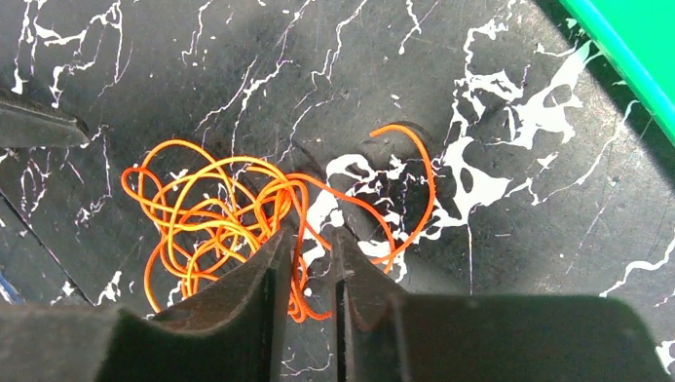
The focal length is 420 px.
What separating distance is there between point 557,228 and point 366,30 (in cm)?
10.4

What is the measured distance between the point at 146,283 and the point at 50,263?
0.338ft

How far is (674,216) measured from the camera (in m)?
0.141

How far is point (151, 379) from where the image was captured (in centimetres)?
4.2

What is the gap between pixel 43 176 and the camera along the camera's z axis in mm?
270

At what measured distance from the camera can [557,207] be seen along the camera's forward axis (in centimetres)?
15.5

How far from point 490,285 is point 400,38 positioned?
4.09 inches

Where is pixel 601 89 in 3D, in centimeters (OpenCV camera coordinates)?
(8.8, -3.4, 14.0)

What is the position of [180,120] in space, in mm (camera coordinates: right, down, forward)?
(-80, -36, 213)

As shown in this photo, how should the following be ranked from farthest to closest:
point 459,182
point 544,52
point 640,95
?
point 459,182
point 544,52
point 640,95

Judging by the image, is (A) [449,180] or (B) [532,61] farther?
(A) [449,180]

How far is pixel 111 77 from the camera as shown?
0.225m

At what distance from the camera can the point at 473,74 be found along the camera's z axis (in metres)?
0.155

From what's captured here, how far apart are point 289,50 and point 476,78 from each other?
0.258 feet

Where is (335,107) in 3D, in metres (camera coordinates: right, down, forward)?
(-0.001, -0.035, 0.179)

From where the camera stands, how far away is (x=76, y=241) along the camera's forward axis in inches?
10.71

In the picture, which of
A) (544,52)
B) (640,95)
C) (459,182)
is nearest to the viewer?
(640,95)

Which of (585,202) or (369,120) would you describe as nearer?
(585,202)

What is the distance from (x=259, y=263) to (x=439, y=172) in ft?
0.298

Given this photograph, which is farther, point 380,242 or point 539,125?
point 380,242

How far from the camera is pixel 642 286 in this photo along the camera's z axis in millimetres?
150

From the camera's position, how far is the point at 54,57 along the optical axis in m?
0.239
